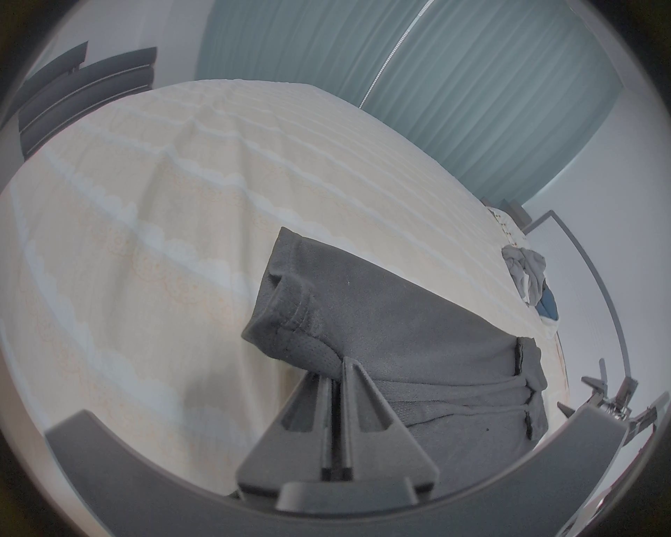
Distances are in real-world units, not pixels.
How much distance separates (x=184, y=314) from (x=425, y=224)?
12.27 inches

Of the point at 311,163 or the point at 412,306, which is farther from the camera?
the point at 311,163

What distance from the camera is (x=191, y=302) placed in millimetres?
83

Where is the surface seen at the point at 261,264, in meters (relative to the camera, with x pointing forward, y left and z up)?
(0.119, 0.049, 0.003)

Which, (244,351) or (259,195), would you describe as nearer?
(244,351)

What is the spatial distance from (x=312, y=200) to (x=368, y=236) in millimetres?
67

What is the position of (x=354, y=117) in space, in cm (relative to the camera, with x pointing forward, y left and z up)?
(56.5, -7.8, 57.6)

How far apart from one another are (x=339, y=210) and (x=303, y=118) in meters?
0.293

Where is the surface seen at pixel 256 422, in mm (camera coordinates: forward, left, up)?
(67, 37, -74)

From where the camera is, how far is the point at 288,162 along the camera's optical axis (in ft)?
0.621

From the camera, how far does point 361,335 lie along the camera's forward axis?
0.397ft

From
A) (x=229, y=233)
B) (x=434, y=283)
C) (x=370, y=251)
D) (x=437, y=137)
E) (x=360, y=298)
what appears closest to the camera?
(x=229, y=233)

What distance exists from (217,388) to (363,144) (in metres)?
0.470

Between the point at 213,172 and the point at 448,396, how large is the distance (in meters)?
0.293

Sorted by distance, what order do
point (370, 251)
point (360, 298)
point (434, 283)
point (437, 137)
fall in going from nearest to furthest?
1. point (360, 298)
2. point (370, 251)
3. point (434, 283)
4. point (437, 137)

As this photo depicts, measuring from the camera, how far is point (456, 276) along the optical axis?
0.779ft

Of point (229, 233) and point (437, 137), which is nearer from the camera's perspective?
point (229, 233)

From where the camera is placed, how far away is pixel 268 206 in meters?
0.142

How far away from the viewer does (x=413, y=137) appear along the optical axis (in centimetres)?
115.1

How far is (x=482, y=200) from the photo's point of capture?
1341 mm

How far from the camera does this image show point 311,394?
0.211 feet

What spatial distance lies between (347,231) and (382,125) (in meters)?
0.993

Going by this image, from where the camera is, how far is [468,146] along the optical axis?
1.048 meters
